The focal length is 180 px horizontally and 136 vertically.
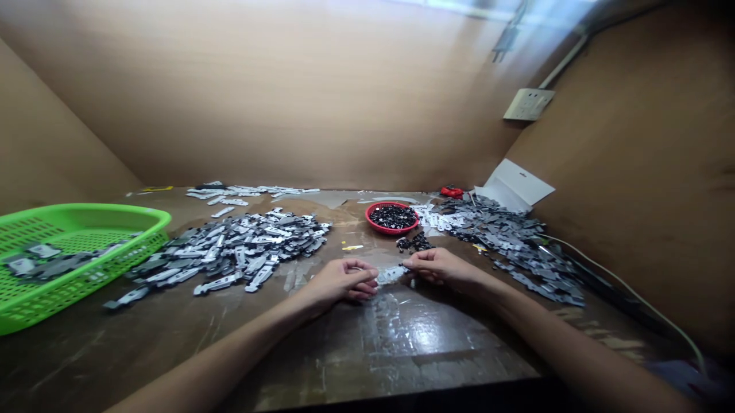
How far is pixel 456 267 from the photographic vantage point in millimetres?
286

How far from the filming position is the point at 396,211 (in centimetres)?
50.7

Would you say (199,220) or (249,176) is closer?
(199,220)

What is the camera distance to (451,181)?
691mm

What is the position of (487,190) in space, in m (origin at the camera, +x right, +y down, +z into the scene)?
(0.429, -0.074, 0.669)

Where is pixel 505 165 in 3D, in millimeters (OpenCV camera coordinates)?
(461, -183, 619)

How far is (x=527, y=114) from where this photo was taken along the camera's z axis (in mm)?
501

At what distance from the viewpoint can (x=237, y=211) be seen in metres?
0.503

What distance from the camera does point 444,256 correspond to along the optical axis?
1.040 feet

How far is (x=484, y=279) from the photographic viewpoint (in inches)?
10.63

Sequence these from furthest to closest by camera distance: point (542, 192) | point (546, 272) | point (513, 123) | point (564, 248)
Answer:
point (513, 123) > point (542, 192) > point (564, 248) > point (546, 272)

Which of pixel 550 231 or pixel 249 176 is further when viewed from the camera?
pixel 249 176

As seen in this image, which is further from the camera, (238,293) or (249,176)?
(249,176)

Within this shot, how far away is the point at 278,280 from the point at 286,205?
302 mm

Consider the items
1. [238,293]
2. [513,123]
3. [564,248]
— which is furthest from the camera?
[513,123]

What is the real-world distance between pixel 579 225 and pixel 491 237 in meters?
0.192

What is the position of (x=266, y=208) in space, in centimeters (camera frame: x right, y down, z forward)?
(-30.8, 1.4, 52.8)

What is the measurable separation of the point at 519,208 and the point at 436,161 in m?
0.331

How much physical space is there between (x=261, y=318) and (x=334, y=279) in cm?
9.5

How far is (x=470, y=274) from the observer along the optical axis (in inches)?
10.87

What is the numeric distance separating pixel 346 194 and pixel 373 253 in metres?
0.329

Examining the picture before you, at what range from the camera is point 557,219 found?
466 millimetres

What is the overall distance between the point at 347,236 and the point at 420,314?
0.813ft
